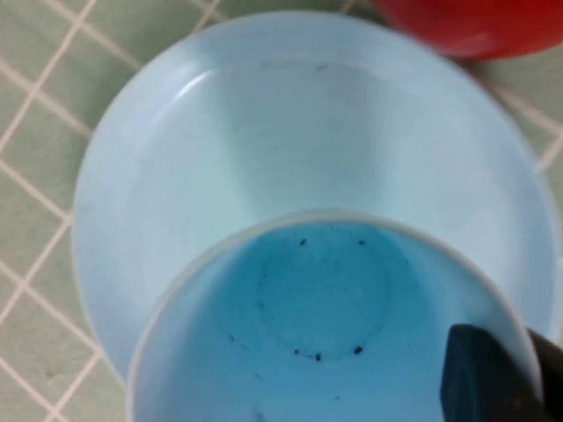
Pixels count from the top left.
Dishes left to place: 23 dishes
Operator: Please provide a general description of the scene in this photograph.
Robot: A light blue, cup-like container is seen from above in front of a round, pale blue plate on a green surface patterned with a grid of pale lines. A glossy red object is partly visible at the top right, and a dark object, possibly part of the gripper, appears at the lower right. Several small dark specks are visible inside the container.
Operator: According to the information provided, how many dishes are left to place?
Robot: There are 23 dishes left to place.
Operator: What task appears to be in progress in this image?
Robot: A light blue container appears to be being moved over or placed onto a pale blue plate.
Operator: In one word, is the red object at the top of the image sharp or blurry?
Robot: Blurry.
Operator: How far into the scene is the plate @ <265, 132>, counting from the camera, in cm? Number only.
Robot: 25.8
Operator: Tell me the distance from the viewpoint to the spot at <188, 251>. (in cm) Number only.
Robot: 26.3
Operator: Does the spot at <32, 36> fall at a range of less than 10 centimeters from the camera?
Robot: Nope
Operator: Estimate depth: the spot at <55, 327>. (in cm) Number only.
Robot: 28.3
